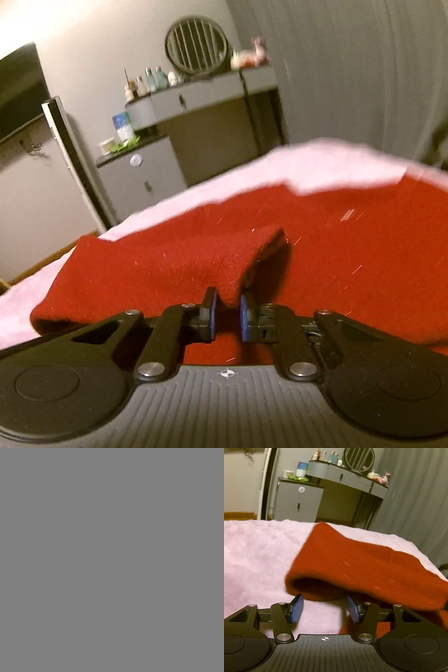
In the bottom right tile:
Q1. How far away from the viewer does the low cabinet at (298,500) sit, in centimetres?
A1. About 111.4 centimetres

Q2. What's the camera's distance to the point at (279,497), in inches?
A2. About 40.6 inches

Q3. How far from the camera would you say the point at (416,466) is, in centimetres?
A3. About 100.4 centimetres

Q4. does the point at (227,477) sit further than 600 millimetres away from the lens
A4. Yes

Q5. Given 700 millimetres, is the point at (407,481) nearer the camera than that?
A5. No

